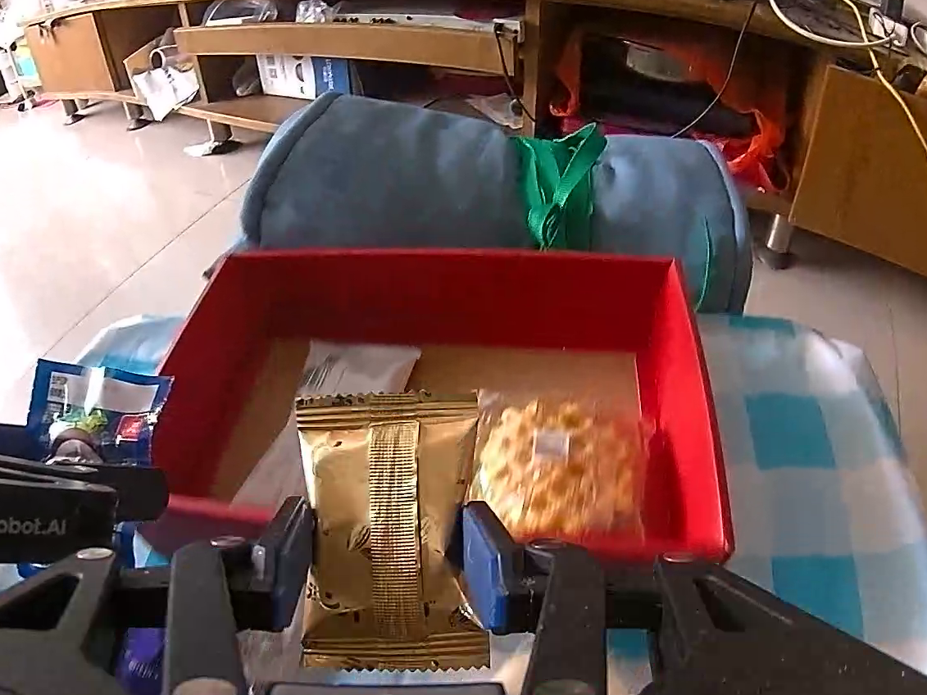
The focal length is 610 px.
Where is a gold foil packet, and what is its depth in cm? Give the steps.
Position in the image: (388, 462)
Opposite edges: (389, 394), (396, 667)
Size in pixels = sqrt((396 - 389)**2 + (667 - 394)**2) = 273 px
Physical size ~ 6.7 cm
Distance = focal length * physical size / size in pixels = 610 * 6.7 / 273 = 15.0 cm
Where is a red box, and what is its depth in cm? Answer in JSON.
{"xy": [466, 300], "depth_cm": 37.3}
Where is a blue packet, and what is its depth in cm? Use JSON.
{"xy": [106, 411], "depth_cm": 21.8}
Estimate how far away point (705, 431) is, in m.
0.249
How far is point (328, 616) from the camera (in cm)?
13.6
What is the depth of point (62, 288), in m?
1.004
